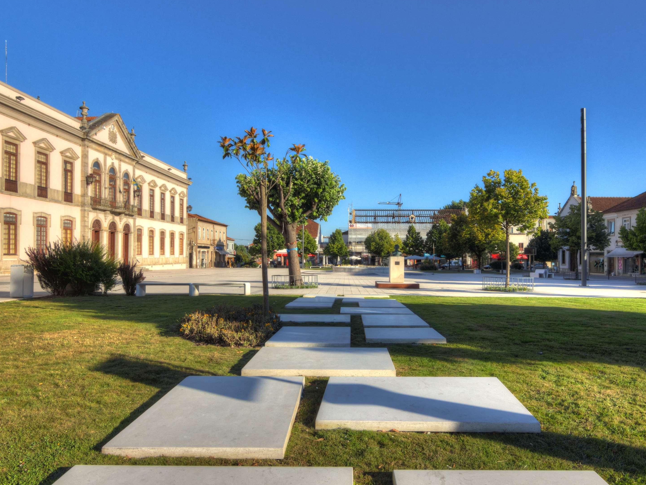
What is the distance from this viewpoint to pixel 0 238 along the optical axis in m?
28.5

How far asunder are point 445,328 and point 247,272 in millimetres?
34265

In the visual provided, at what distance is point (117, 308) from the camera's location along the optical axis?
11631 mm

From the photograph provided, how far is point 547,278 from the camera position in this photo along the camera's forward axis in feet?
111

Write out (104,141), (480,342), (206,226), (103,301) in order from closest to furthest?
(480,342) → (103,301) → (104,141) → (206,226)

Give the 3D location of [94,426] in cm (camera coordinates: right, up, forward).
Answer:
(-180, -145, 353)

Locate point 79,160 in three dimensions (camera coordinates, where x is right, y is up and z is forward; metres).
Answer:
(-19.68, 6.60, 36.35)

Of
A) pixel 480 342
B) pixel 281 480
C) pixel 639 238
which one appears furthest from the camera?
pixel 639 238

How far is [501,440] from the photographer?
3.25 metres

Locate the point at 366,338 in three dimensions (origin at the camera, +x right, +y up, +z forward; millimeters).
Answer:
(711, -1558, 7195)

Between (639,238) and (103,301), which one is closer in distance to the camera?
(103,301)

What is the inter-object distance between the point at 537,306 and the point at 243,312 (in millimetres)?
8823

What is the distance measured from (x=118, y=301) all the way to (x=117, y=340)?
23.1 ft

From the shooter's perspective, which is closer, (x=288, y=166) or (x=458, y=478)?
(x=458, y=478)

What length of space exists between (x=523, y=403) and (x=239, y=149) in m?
6.94

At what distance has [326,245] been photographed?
260 feet

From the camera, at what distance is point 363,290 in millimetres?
19558

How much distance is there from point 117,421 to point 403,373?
117 inches

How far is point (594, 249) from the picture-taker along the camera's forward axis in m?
44.1

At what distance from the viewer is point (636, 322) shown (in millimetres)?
9385

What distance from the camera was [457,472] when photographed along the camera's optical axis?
263 centimetres

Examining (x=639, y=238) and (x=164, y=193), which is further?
(x=164, y=193)

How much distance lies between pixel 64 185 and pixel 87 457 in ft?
122
